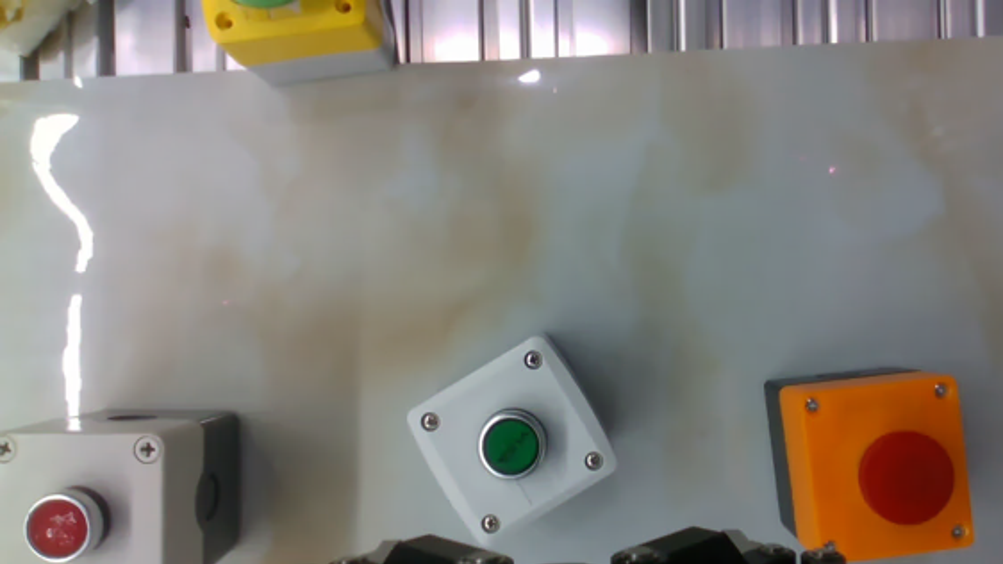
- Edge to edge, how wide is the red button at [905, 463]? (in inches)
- ~1.5 in.
